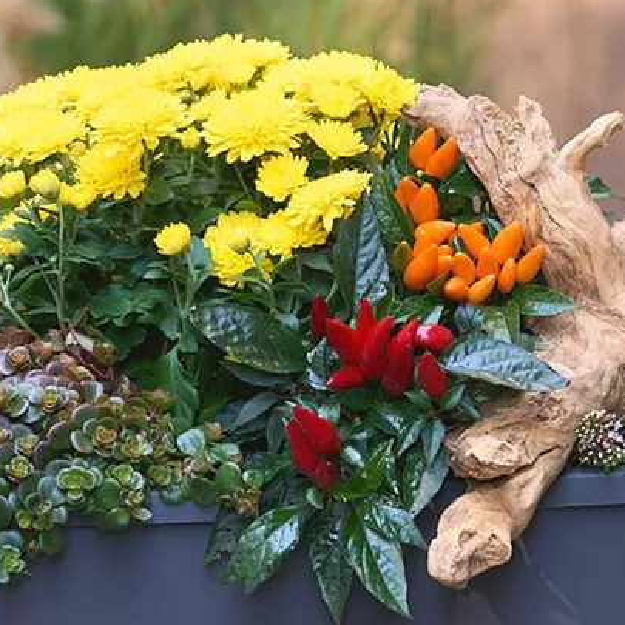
Depth estimate for the driftwood root piece located at (567, 338), please. Use a full sentence. The depth of the driftwood root piece located at (567, 338) is 4.5 ft.
How long is the dark green glossy leaf located at (500, 364) please? Use a full sentence. At full length, the dark green glossy leaf located at (500, 364) measures close to 0.2 ft.
Work out how long the yellow chrysanthemum flower located at (255, 125) is. Use a full sentence. The maximum extent of the yellow chrysanthemum flower located at (255, 125) is roughly 0.2 ft.
Distance from the driftwood root piece located at (567, 338) to the yellow chrysanthemum flower located at (255, 125)? Use a full sentence. The segment joining the yellow chrysanthemum flower located at (255, 125) and the driftwood root piece located at (567, 338) has a length of 0.7 ft.
